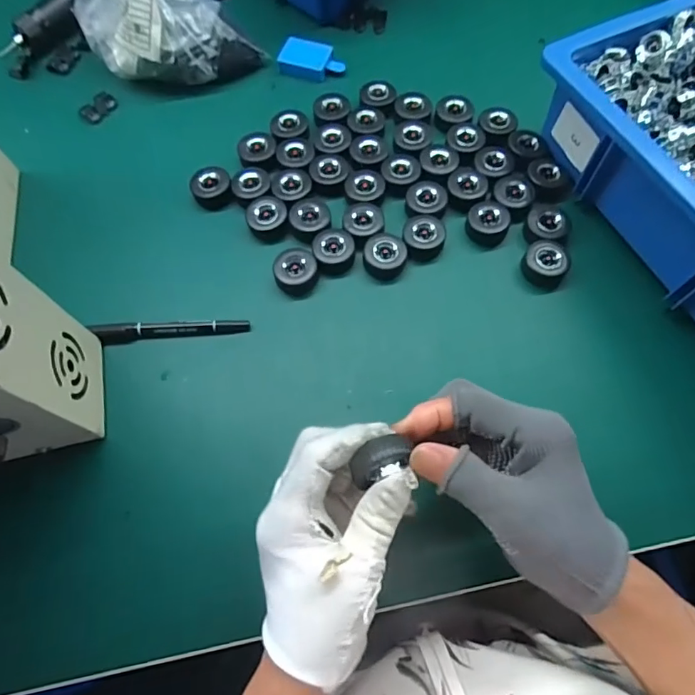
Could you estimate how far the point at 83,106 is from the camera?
19.74 inches

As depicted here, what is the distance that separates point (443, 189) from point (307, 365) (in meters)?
0.203

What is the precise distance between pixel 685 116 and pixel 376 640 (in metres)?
0.501

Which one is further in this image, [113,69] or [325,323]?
[113,69]

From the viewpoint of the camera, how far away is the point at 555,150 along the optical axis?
0.457 meters

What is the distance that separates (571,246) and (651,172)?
88 millimetres

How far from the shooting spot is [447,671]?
320 mm

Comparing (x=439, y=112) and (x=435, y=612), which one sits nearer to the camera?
(x=435, y=612)

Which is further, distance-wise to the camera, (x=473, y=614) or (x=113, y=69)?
(x=113, y=69)

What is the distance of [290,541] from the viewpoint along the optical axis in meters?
0.260

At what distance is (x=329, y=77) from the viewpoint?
0.522 meters

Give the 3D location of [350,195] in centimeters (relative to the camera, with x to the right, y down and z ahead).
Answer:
(0.3, -14.0, 45.0)

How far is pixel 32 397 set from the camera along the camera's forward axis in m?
0.294

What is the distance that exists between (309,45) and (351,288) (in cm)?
28.7

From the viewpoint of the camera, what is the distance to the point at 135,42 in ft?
1.558

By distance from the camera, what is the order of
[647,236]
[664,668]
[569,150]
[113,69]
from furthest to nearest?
[113,69], [569,150], [647,236], [664,668]

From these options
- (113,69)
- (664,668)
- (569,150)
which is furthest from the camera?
(113,69)

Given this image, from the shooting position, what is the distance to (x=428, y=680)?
32.1cm

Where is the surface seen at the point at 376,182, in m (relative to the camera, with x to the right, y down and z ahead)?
(0.027, -0.152, 0.451)

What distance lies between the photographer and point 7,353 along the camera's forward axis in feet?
0.914

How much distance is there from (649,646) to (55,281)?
48.0 cm

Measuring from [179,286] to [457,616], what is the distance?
1.220ft

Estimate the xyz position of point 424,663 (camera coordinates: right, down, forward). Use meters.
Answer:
(0.052, 0.212, 0.328)
